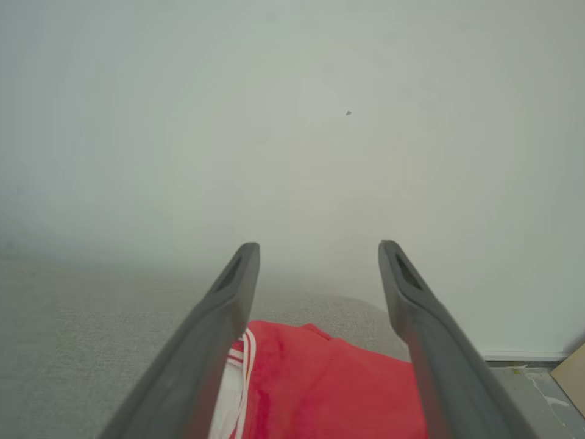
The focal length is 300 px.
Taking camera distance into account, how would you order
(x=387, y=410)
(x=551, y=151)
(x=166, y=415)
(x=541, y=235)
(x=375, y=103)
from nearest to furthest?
(x=166, y=415) → (x=387, y=410) → (x=375, y=103) → (x=551, y=151) → (x=541, y=235)

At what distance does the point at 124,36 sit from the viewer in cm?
32.8

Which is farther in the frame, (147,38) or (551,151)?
(551,151)

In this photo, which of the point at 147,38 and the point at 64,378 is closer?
the point at 64,378

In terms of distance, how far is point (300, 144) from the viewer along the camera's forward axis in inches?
15.15

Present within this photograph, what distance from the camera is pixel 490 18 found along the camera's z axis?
12.90 inches

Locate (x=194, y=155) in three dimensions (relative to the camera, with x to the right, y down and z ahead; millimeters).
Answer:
(-118, -77, 386)

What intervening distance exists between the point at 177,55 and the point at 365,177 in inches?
10.12

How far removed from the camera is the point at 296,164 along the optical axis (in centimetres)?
39.7

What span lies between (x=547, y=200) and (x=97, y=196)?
663 millimetres

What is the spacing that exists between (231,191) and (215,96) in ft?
0.375

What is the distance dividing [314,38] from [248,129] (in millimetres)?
123

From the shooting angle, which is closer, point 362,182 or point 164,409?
point 164,409

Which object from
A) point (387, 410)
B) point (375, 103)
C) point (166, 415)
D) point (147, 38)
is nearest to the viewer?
point (166, 415)

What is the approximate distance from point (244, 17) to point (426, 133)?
0.252m

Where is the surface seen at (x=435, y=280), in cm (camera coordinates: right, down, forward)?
(25.9, 11.0, 50.6)

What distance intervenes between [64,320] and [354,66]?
0.380m

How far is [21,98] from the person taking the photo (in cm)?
35.0

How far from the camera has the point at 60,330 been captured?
25.2cm

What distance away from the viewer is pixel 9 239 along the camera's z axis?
42.4cm

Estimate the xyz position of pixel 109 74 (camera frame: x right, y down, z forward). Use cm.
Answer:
(-19.0, -15.2, 34.3)

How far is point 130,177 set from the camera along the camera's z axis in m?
0.395

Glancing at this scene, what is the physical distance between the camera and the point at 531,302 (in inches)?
21.72
